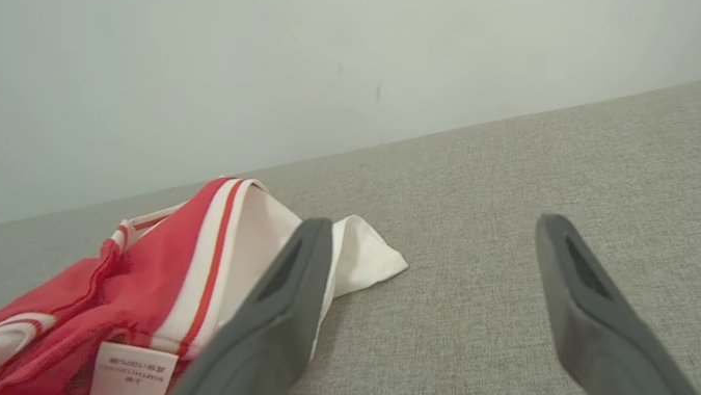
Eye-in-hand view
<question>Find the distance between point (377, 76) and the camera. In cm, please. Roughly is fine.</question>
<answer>Point (377, 76) is at a depth of 58 centimeters.</answer>
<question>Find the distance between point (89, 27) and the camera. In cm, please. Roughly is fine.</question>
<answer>Point (89, 27) is at a depth of 63 centimeters.</answer>
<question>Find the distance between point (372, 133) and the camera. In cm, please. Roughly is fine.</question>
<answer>Point (372, 133) is at a depth of 61 centimeters.</answer>
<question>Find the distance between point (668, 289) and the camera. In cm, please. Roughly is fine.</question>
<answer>Point (668, 289) is at a depth of 20 centimeters.</answer>
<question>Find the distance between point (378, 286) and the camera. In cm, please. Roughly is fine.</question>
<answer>Point (378, 286) is at a depth of 26 centimeters.</answer>
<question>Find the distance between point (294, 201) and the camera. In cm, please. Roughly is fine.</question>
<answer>Point (294, 201) is at a depth of 38 centimeters.</answer>
